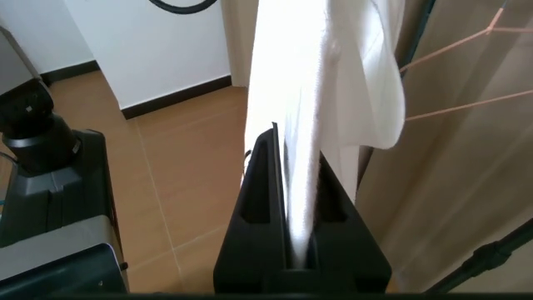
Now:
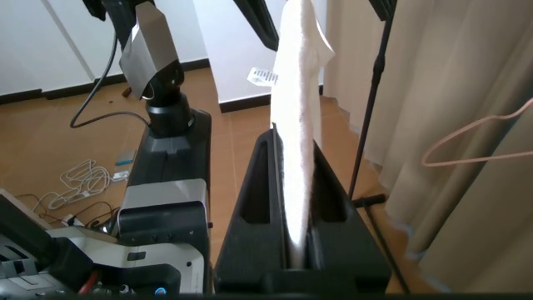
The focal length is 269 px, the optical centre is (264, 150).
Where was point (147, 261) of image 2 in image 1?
out of view
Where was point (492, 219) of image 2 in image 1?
[393, 178]
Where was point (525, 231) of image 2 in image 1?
[416, 183]
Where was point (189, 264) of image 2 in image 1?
out of view
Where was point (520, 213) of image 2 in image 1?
[411, 170]
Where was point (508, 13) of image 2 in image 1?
out of view
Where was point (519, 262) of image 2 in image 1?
[416, 209]
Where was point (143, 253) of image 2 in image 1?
out of view
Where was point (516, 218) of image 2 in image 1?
[409, 174]
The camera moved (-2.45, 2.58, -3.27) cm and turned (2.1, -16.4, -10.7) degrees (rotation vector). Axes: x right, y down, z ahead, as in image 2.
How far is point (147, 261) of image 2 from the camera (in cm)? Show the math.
Match in image 1: out of view, so can't triangulate
Depth ≈ 39.9 cm
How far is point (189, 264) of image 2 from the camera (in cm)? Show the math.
Match in image 1: out of view, so can't triangulate
Depth ≈ 39.8 cm
